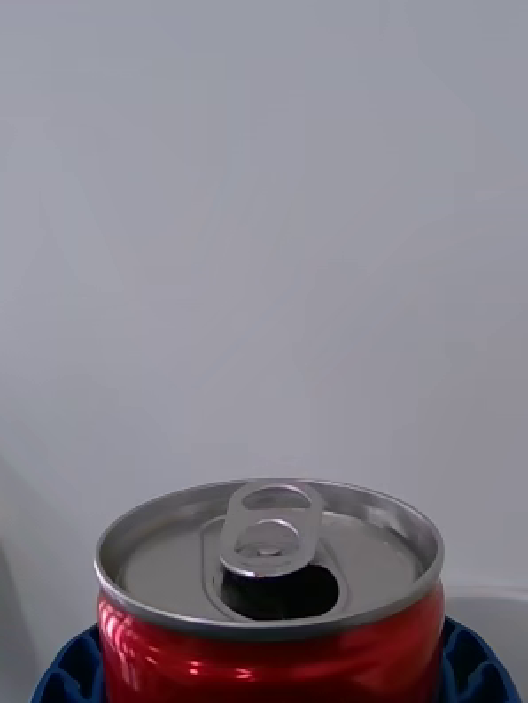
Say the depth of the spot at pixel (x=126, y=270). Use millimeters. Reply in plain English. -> Looking through the camera, the spot at pixel (x=126, y=270) is about 477 mm away.
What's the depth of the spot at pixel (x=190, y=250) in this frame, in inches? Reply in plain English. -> The spot at pixel (x=190, y=250) sits 17.2 in from the camera.
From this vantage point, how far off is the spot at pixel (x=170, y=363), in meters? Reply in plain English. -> The camera sees the spot at pixel (x=170, y=363) at a depth of 0.481 m.
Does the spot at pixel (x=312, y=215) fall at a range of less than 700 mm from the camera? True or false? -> True.
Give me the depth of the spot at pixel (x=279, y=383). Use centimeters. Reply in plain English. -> The camera sees the spot at pixel (x=279, y=383) at a depth of 42.3 cm.
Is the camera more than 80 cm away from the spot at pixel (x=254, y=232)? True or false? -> False.
